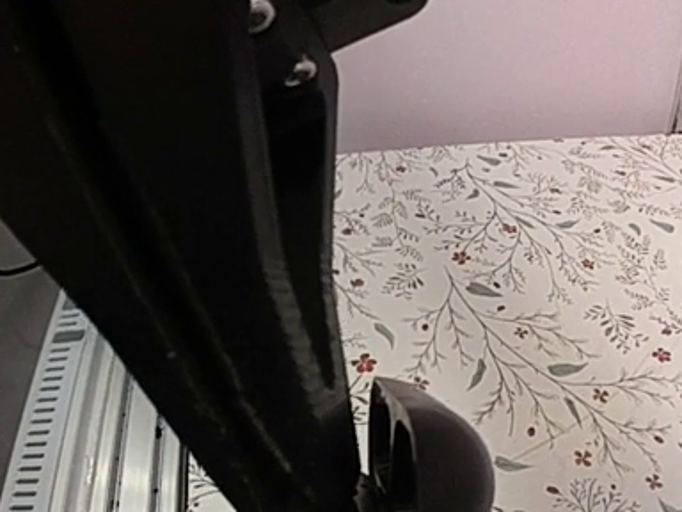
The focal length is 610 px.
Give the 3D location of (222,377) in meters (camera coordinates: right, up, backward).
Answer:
(-0.014, -0.014, -0.069)

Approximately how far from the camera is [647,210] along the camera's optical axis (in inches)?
24.77

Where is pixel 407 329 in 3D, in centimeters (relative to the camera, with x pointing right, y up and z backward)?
(5.4, -5.9, -48.7)

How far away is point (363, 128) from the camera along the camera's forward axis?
0.792m

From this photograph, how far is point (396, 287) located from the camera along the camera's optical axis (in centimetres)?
53.2

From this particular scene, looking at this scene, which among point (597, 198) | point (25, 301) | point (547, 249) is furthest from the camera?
point (597, 198)

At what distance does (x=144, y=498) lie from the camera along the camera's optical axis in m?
0.358

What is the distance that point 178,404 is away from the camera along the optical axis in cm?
6.7

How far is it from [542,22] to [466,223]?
335 millimetres

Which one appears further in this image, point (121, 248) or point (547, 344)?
point (547, 344)

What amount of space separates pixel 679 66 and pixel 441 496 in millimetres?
952

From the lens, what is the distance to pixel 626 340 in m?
0.468

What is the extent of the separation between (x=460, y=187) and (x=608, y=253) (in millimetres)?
183

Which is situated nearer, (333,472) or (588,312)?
(333,472)

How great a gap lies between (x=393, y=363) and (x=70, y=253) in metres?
0.411

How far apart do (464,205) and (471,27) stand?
0.257 metres

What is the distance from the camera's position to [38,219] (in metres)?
0.061

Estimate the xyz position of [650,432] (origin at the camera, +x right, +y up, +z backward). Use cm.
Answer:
(22.7, -12.7, -39.0)

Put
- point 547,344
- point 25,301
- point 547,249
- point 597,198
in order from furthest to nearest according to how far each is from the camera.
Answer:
point 597,198
point 547,249
point 25,301
point 547,344

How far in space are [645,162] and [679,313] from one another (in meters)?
0.304

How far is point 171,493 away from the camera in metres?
0.363

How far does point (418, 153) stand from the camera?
742 mm

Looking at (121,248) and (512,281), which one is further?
(512,281)
